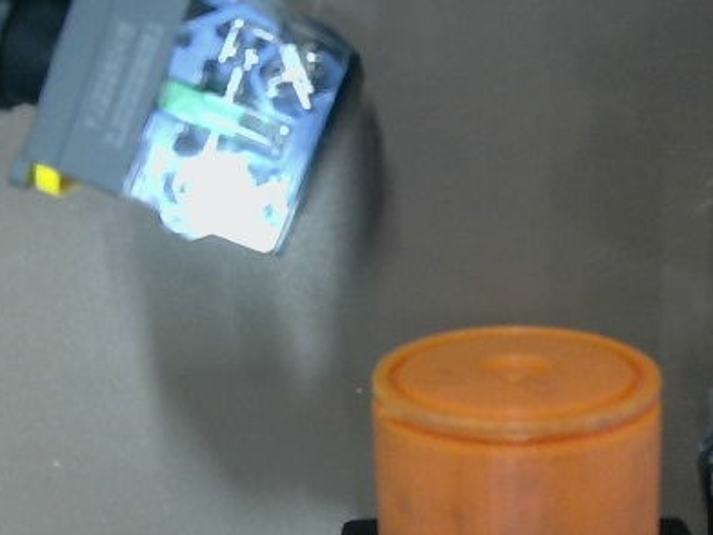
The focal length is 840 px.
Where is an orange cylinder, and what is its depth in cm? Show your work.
Pixel: (519, 434)
Edges: (379, 513), (657, 513)
Size in pixels = 657 − 379 = 278 px
Physical size ≈ 4.2 cm
Distance from the camera = focal length × physical size ÷ size in pixels = 840 × 4.2 ÷ 278 = 12.7 cm
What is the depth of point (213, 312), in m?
0.156
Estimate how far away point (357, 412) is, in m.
0.162
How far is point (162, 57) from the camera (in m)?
0.117
